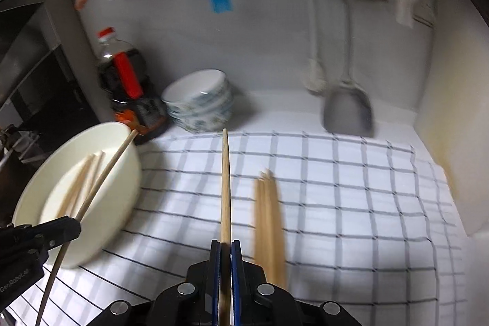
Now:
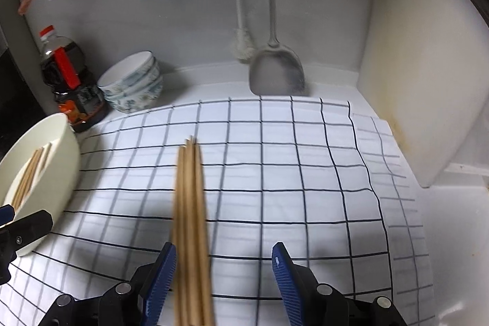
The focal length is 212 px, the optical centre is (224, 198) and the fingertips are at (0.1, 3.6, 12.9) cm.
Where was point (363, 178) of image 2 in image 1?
[423, 228]
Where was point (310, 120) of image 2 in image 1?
[378, 163]
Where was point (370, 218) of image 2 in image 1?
[426, 266]
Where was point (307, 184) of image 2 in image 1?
[377, 231]
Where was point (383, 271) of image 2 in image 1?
[431, 316]
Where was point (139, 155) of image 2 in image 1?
[210, 182]
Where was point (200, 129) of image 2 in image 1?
[275, 163]
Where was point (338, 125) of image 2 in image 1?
[402, 170]
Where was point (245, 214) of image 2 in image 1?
[322, 258]
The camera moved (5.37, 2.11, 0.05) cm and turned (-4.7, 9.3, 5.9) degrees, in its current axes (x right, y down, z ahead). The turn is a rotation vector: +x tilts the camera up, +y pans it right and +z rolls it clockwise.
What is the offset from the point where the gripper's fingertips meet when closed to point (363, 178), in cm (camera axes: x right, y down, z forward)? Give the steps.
In image 1: (423, 228)
Lens distortion: too large to triangulate
Depth: about 21.9 cm
Right of the camera: about 17.1 cm
Down from the camera: about -2.5 cm
From the fingertips = (right, down, depth) - fingertips = (17.1, -2.5, 21.9) - (0.1, 3.6, 12.9) = (17.0, -6.1, 9.0) cm
Between the fingers? no
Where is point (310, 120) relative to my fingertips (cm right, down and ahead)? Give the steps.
In image 1: (378, 163)
Lens distortion: too large to triangulate
Depth: about 27.7 cm
Right of the camera: about 12.5 cm
Down from the camera: about -11.5 cm
From the fingertips = (right, down, depth) - fingertips = (12.5, -11.5, 27.7) - (0.1, 3.6, 12.9) = (12.4, -15.1, 14.8) cm
Between the fingers? no
